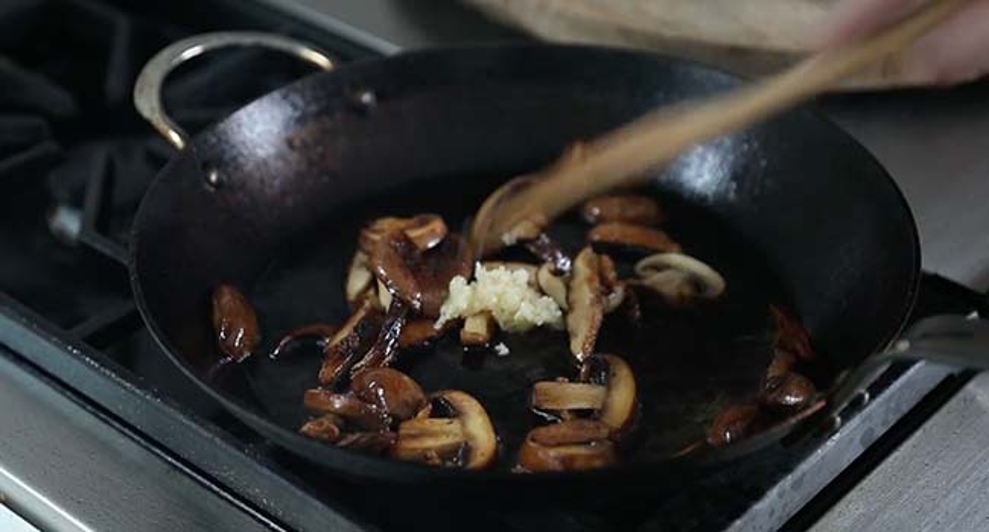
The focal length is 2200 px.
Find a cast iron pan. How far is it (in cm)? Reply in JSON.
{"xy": [460, 155], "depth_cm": 99.7}
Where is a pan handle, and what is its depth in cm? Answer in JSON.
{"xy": [197, 49], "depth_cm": 95.1}
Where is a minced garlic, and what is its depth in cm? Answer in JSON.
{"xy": [501, 300], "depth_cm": 87.9}
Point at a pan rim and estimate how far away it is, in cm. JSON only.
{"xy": [445, 475], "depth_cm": 73.2}
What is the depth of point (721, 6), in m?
1.032
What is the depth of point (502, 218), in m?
0.934
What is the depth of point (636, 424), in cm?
83.0
